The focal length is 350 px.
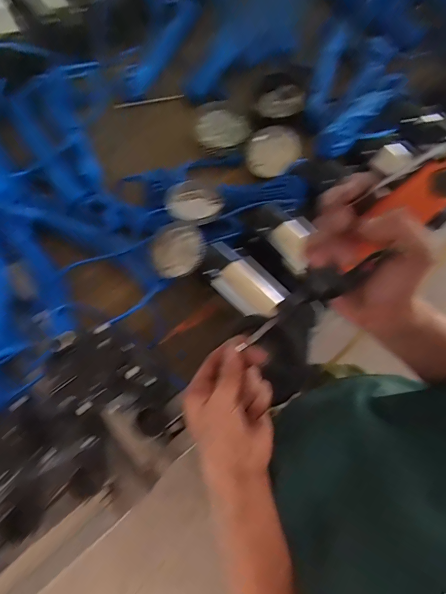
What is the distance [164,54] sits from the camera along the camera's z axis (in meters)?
0.945

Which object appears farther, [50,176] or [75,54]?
[75,54]

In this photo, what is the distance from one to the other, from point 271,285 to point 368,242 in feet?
1.306

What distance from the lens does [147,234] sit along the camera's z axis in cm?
71.8

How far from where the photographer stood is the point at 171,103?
0.957m

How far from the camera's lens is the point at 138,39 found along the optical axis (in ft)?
3.068

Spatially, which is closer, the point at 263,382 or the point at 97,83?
the point at 263,382

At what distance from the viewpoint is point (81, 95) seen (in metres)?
0.820

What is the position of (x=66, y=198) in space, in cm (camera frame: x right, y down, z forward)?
(-33.3, -20.8, 74.5)

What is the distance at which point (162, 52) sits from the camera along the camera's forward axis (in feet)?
3.091

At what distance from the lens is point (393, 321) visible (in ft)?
0.984

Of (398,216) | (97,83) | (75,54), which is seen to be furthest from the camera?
(75,54)

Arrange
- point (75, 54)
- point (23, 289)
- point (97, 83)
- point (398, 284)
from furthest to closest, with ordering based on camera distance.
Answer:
point (75, 54) → point (97, 83) → point (23, 289) → point (398, 284)

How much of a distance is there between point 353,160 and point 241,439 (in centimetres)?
68.4

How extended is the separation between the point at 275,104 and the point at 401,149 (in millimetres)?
324

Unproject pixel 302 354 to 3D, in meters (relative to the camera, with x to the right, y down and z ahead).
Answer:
(0.104, 0.075, 0.450)

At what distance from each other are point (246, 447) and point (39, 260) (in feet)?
2.039

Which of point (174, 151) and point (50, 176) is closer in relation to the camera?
point (50, 176)

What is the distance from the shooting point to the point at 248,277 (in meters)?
0.658

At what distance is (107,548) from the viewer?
44.04 inches

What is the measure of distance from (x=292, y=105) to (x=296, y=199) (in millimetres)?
267

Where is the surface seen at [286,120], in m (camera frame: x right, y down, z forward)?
(0.145, -0.399, 0.794)

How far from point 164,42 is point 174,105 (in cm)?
16.2
